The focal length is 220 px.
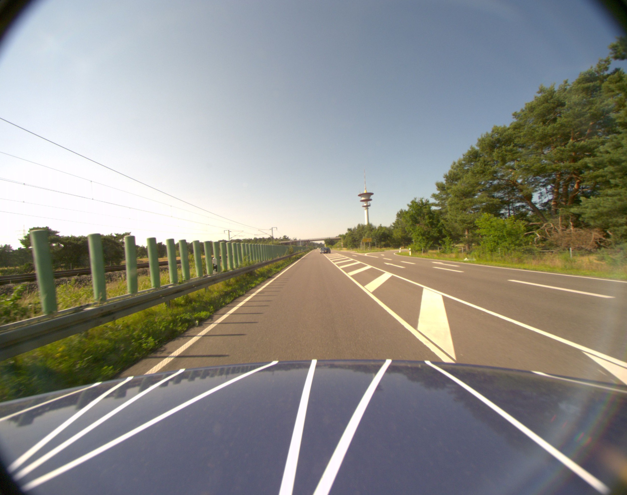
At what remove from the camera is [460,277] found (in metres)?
10.6

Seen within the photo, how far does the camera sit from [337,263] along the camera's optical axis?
70.9ft

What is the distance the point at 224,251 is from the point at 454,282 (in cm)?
980

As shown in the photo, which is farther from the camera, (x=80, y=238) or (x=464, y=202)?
(x=80, y=238)

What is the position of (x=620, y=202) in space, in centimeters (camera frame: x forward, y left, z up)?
(1077, -1498, 232)

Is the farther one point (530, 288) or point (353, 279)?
point (353, 279)

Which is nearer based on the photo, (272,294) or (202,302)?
(202,302)

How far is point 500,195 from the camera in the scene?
27685mm

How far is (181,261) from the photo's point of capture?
20.9 feet

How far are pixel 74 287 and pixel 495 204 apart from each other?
36.1 metres

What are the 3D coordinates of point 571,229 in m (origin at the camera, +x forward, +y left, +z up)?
(20.53, -23.93, 1.96)

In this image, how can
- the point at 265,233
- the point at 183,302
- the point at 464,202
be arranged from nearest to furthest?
the point at 183,302
the point at 464,202
the point at 265,233

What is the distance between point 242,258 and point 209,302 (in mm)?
5121

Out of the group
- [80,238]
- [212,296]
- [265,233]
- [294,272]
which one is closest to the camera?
[212,296]

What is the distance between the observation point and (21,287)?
1124 cm

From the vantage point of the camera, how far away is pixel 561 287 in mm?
7844

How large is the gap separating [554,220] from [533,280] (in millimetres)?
21255

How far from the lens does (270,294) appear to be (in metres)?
7.93

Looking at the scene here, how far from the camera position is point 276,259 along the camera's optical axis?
18.9 m

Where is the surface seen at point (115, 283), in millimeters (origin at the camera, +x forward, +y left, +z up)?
(15282, 13787, -2340)

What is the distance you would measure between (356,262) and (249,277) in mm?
13011

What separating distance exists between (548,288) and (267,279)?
36.9ft

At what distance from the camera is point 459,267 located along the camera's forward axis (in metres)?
15.3
